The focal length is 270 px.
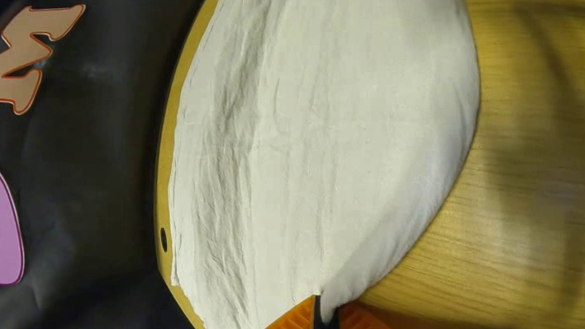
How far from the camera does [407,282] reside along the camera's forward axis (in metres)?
0.101

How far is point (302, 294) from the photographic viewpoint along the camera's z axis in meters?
0.143

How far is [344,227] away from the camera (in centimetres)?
12.6

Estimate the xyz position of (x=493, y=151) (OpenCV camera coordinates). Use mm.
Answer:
(74, -8, 77)

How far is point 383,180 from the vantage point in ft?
0.371

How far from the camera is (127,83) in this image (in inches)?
18.51

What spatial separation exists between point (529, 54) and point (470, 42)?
0.088ft

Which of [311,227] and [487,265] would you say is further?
[311,227]

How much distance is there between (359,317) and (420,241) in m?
0.050

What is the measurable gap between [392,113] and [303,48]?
0.089 m

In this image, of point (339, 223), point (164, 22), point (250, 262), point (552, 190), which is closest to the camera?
point (552, 190)

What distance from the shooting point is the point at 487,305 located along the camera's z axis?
0.228ft

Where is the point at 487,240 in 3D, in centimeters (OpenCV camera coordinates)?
(7.3, 3.2, 7.6)

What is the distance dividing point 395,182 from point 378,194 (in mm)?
10

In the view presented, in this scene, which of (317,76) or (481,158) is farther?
(317,76)

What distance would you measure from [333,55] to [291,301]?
0.575 ft

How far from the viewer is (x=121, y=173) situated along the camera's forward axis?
481 millimetres

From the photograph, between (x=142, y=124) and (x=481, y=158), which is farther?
(x=142, y=124)

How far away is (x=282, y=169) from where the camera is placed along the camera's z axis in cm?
16.5

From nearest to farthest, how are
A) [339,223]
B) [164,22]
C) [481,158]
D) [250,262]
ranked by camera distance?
[481,158] < [339,223] < [250,262] < [164,22]

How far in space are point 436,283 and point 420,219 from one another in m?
0.034

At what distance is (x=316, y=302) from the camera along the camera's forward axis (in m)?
0.117

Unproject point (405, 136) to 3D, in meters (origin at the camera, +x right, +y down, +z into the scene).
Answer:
(0.048, -0.015, 0.106)
